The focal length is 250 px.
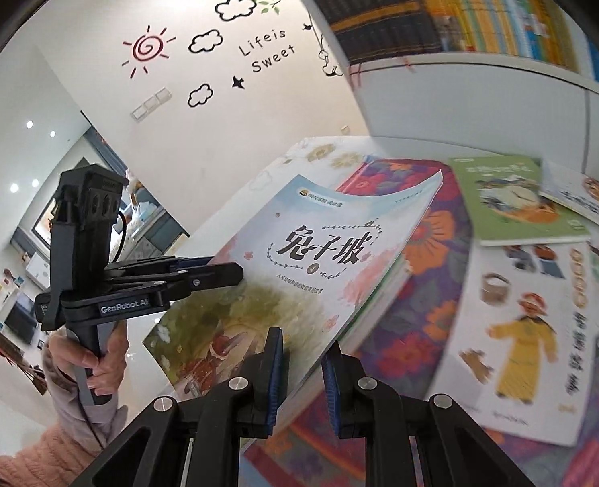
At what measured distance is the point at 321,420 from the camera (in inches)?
6.92

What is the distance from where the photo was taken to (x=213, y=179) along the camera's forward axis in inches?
55.42

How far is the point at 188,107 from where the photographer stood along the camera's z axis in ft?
3.889

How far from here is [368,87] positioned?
0.439 meters

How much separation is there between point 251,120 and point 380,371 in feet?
5.185

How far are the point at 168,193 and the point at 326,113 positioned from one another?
127.6cm

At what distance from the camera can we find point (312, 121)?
1681 mm

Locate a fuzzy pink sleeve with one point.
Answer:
[35,458]

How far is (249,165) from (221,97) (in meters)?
0.493

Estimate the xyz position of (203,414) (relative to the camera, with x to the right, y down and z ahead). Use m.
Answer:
(-0.029, 0.050, 0.057)

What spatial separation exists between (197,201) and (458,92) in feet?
4.590

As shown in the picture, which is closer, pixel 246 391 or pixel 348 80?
pixel 246 391

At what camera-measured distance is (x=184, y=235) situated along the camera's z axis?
1.450 metres

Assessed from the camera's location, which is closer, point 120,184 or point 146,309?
point 146,309

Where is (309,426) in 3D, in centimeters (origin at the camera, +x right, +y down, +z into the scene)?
(0.9, 16.1, 17.6)

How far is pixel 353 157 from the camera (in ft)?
1.639

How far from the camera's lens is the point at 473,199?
9.88 inches
